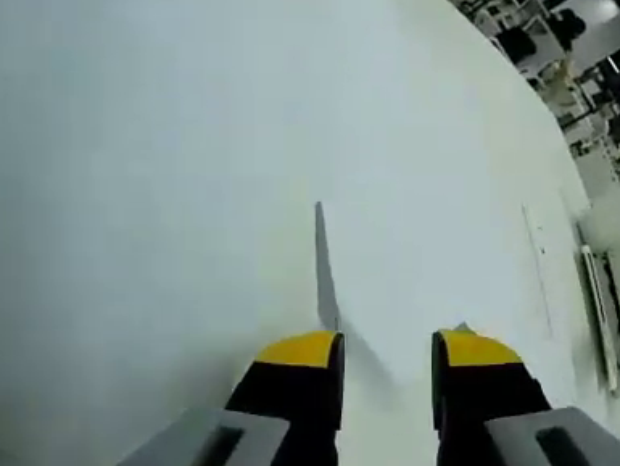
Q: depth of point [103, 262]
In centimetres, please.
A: 10.5 cm
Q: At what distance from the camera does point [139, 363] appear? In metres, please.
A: 0.101 m
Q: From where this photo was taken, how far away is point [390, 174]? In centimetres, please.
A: 21.1 cm
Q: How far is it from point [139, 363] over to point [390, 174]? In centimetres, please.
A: 17.8 cm
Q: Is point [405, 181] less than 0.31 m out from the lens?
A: yes
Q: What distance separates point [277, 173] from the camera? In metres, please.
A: 0.162 m
